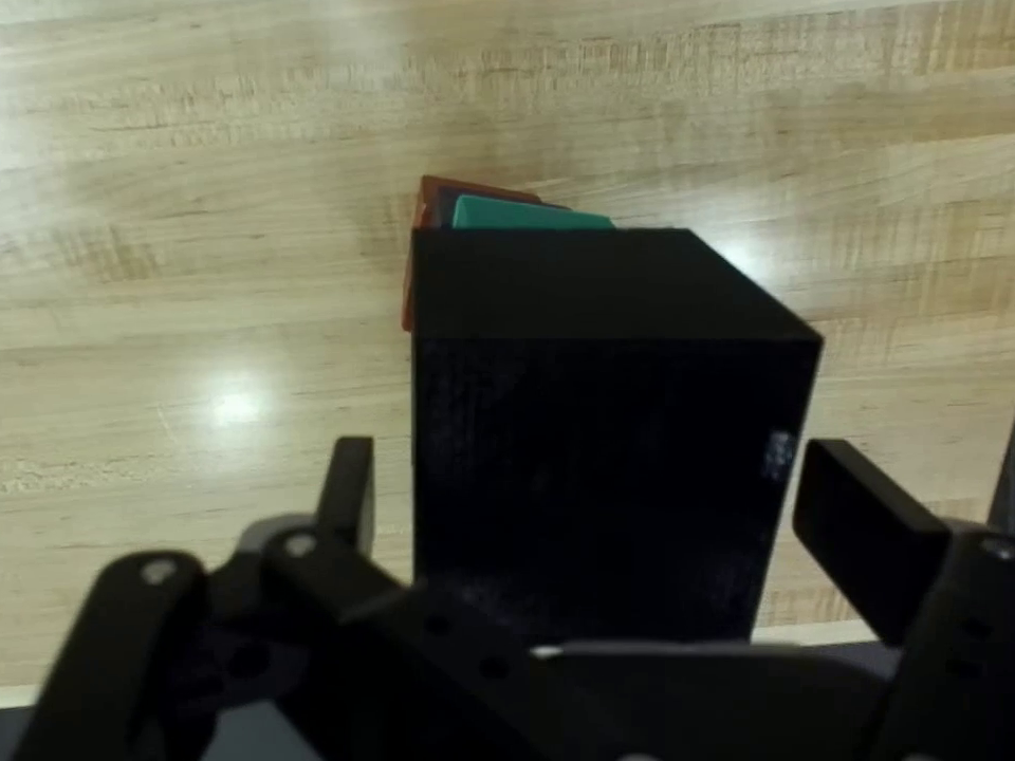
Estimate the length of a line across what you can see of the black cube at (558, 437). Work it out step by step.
Real size: about 6.6 cm
Edge pixels: (413, 437), (797, 437)
Size in pixels = 797 - 413 = 384 px
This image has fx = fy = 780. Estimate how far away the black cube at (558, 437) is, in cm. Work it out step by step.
Depth = focal length * real size / size in pixels = 780 * 6.6 / 384 = 13.4 cm
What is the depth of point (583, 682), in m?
0.086
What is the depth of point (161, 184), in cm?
32.0
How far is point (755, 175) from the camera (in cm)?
31.9
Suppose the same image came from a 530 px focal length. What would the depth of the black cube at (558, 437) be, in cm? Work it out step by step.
Depth = focal length * real size / size in pixels = 530 * 6.6 / 384 = 9.1 cm
